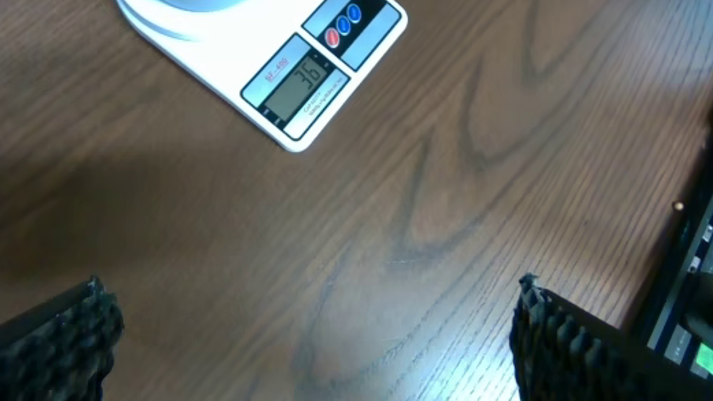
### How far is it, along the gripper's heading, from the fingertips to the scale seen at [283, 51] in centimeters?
26.4 cm

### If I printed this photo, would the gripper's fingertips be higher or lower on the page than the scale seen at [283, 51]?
lower

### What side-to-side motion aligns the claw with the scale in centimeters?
2.7 cm left

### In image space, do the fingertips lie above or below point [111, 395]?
above

